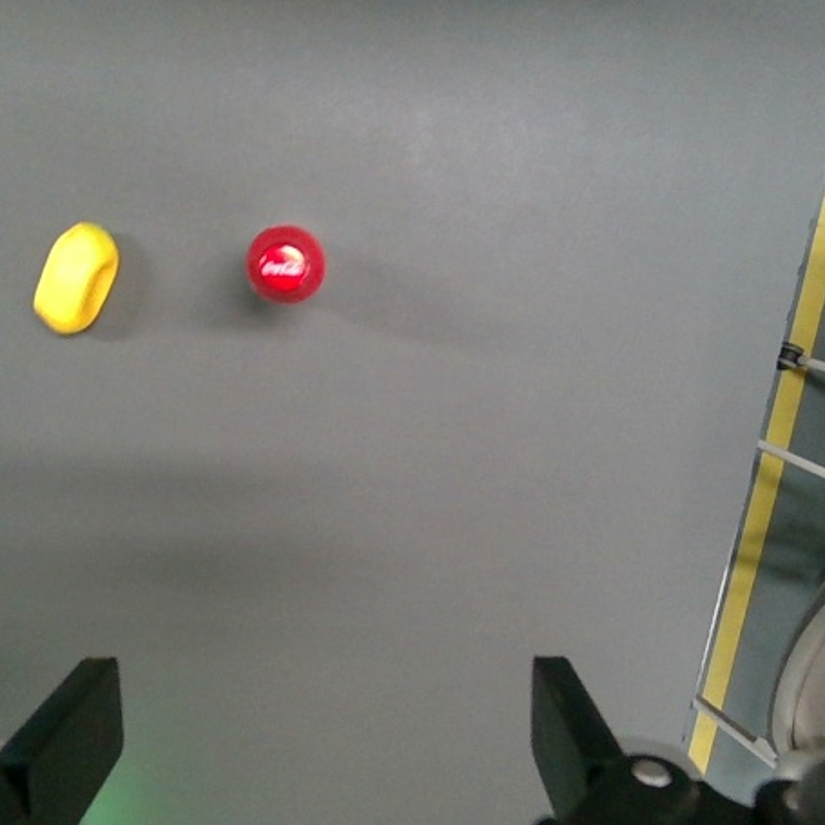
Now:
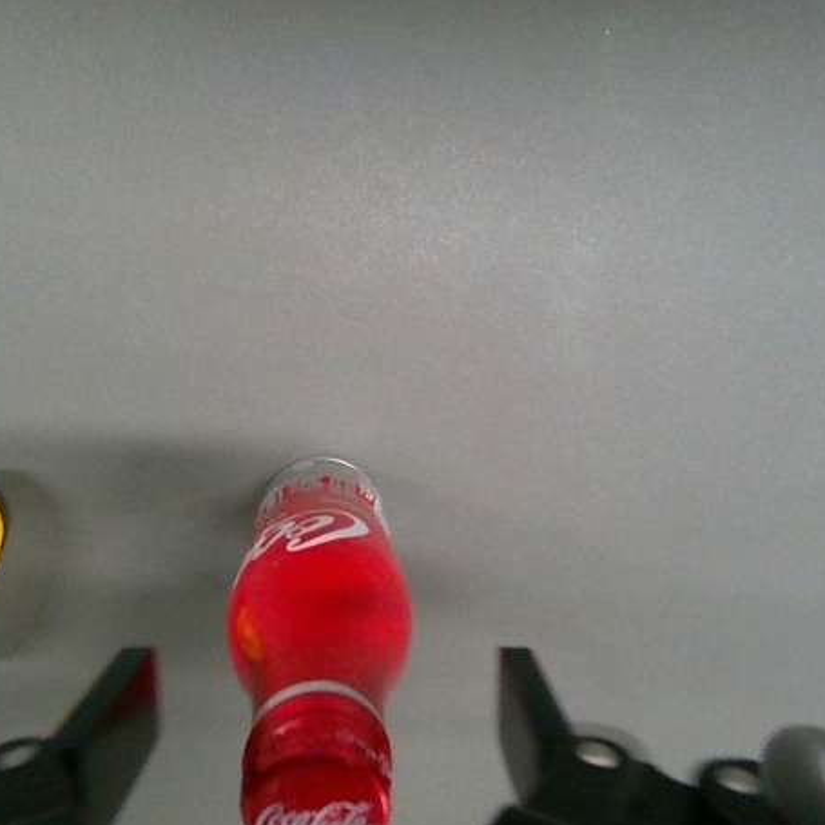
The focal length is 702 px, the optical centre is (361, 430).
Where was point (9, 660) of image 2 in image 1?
[118, 341]
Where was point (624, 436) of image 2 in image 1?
[445, 224]
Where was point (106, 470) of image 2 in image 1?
[170, 235]
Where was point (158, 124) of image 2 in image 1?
[199, 48]
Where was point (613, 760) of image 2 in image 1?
on the gripper
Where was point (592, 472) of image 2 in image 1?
[427, 244]
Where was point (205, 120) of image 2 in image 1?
[223, 47]
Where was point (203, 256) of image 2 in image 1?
[222, 120]
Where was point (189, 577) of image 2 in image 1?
[214, 296]
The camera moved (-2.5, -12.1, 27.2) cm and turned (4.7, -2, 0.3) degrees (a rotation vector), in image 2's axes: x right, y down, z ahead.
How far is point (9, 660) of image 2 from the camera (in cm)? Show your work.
In image 1: (118, 341)
Lens distortion: small
Without the rotation = (118, 341) rotated by (-4.7, 2, -0.3) degrees = (146, 401)
Shift in y = 401 - 660 = -259 px
Pixels from centre = 401 - 430 = -29 px
Depth = (focal length × move down - pixels from centre × move ahead) / shift = (702 × (-12.1) - (-29) × 27.2) / (-259) = (-8494.2 - (-788.8)) / (-259) = -7705.4 / (-259) = 29.8 cm
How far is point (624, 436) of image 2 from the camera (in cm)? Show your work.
In image 1: (445, 224)
Lens distortion: small
Without the rotation = (445, 224) rotated by (-4.7, 2, -0.3) degrees = (467, 284)
Shift in x = 467 - 624 = -157 px
Pixels from centre = 467 - 361 = 106 px
Depth = (focal length × move right - pixels from centre × move ahead) / shift = (702 × (-2.5) - 106 × 27.2) / (-157) = (-1755 - 2883.2) / (-157) = -4638.2 / (-157) = 29.5 cm
